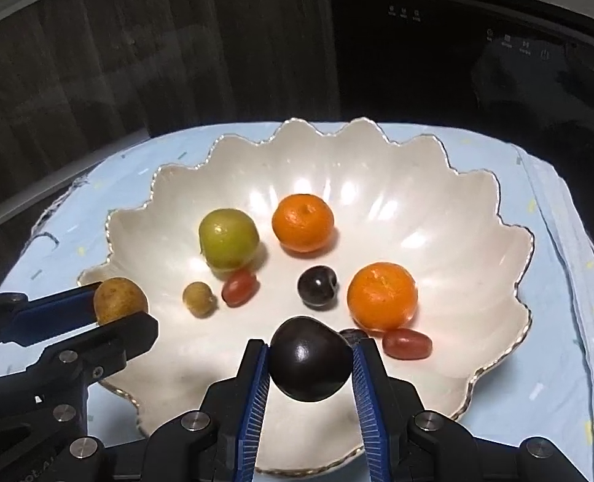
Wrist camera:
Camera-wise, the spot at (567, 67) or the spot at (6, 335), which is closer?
the spot at (6, 335)

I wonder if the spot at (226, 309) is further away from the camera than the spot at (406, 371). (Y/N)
Y

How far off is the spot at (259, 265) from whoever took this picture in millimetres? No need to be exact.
292 millimeters

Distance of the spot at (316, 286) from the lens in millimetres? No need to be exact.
245 millimeters

